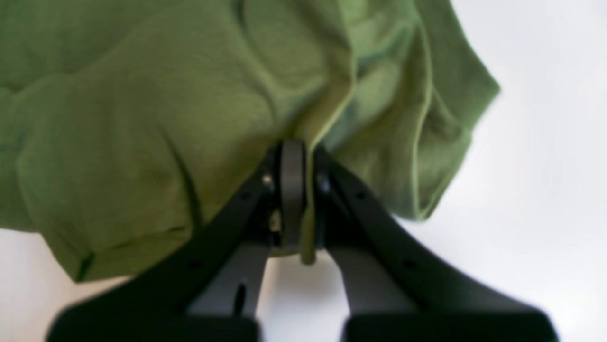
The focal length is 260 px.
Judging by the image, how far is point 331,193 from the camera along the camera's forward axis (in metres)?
0.091

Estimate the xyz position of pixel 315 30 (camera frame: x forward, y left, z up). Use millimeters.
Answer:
(122, -5, 66)

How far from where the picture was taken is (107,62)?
0.435 feet

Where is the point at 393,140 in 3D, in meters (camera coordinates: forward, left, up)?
(0.111, -0.038, 0.013)

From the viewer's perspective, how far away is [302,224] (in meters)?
0.098

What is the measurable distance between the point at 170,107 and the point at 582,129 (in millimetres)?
188

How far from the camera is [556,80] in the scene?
119 mm

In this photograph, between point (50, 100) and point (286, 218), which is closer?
point (286, 218)

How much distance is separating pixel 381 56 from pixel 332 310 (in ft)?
0.388

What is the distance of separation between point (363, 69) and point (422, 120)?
0.035 m

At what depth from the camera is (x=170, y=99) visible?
12.4 cm

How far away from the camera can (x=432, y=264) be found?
59 millimetres

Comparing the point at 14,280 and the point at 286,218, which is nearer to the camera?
the point at 286,218

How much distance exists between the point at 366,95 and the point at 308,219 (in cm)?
6.0

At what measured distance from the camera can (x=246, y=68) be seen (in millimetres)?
122

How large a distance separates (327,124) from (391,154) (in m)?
0.030

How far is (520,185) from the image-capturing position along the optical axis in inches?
4.63

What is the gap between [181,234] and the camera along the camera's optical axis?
0.118 meters

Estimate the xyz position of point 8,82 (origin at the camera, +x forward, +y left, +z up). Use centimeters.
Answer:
(14.5, 17.0, 5.1)

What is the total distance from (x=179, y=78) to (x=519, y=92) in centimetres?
16.3
